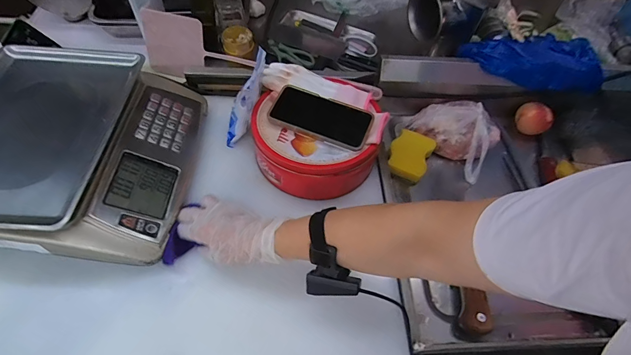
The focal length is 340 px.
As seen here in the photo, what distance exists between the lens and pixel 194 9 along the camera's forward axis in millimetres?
749

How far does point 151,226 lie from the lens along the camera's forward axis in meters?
0.51

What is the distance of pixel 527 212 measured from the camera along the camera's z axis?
0.25 metres

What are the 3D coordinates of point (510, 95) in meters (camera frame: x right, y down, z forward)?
(0.407, -0.171, 0.713)

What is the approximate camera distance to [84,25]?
2.728ft

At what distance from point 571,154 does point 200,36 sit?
79.8cm

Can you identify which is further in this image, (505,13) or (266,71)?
(505,13)

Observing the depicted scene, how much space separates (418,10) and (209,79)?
0.47m

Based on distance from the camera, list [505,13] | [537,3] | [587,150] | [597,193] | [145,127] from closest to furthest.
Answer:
1. [597,193]
2. [145,127]
3. [587,150]
4. [505,13]
5. [537,3]

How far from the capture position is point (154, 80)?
2.121 ft

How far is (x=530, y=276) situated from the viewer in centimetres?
23.7

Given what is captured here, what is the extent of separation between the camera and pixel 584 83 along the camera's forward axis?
67.2 centimetres

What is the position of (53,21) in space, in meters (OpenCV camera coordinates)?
(-0.624, -0.371, 0.814)

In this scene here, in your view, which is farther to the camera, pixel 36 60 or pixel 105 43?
pixel 105 43

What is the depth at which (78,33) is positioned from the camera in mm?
810

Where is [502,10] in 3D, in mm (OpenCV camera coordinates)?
(469, -416, 855)

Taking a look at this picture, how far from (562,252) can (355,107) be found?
1.348 ft

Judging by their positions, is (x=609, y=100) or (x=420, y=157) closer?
(x=420, y=157)

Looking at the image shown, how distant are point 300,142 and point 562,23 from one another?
3.543 feet

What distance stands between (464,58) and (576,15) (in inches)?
28.71

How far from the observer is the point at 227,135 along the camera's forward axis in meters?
0.65

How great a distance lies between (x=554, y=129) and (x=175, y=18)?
0.82m

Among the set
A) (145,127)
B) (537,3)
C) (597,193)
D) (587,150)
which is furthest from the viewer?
(537,3)
